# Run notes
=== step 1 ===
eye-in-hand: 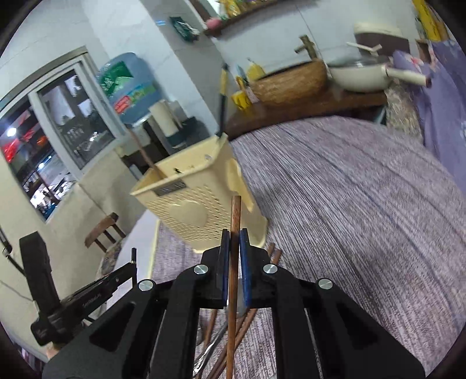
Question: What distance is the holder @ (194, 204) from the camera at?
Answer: roughly 20.0 centimetres

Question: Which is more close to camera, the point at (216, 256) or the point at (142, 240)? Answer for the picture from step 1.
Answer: the point at (216, 256)

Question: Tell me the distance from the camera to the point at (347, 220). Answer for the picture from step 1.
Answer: roughly 20.6 centimetres

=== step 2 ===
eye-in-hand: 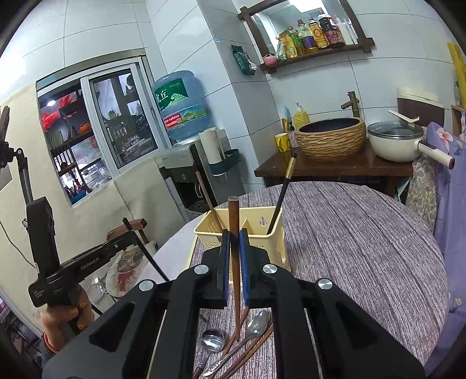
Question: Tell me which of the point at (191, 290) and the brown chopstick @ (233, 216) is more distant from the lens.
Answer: the brown chopstick @ (233, 216)

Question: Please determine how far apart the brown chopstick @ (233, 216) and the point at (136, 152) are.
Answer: roughly 109.3 centimetres

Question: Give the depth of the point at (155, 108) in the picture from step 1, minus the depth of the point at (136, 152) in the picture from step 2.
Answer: -32.4 centimetres

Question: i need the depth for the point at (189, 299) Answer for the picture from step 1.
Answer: roughly 5.8 centimetres

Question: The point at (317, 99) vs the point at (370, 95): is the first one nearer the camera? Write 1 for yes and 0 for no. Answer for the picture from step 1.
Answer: 0

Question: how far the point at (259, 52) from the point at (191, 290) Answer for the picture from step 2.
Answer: roughly 130.7 centimetres

